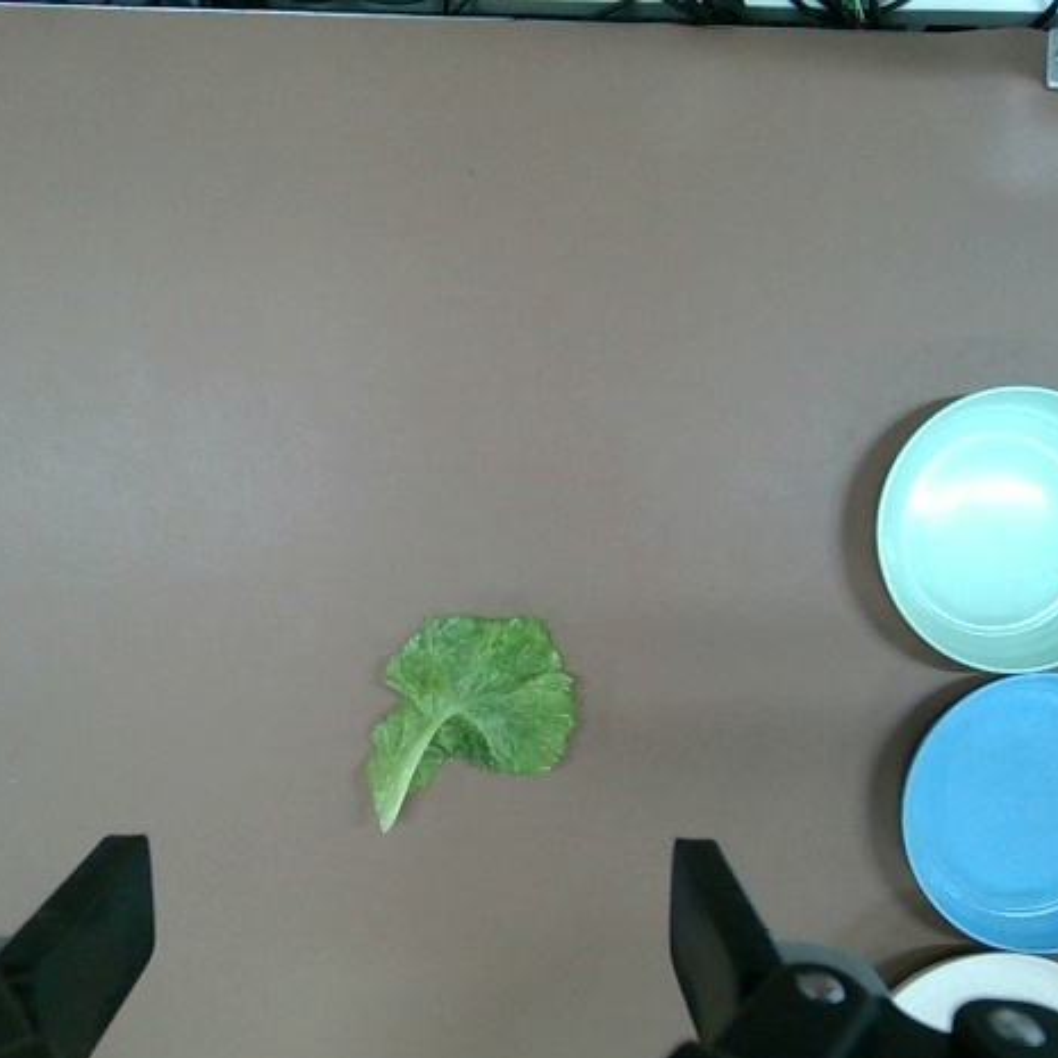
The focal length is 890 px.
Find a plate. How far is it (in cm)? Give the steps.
Pixel: (1018, 510)
Opposite edges: (1017, 387), (1017, 672)
Apparent size = 672 - 387 = 285 px
True size ≈ 19.8 cm
Distance = focal length * true size / apparent size = 890 * 19.8 / 285 = 61.8 cm
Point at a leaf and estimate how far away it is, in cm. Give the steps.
Pixel: (488, 688)
Opposite edges: (372, 738), (564, 666)
Apparent size = sqrt((564 - 372)^2 + (738 - 666)^2) = 205 px
True size ≈ 14.3 cm
Distance = focal length * true size / apparent size = 890 * 14.3 / 205 = 62.1 cm
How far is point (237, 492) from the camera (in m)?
0.615
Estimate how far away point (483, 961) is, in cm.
62.7
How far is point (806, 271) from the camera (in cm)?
62.3
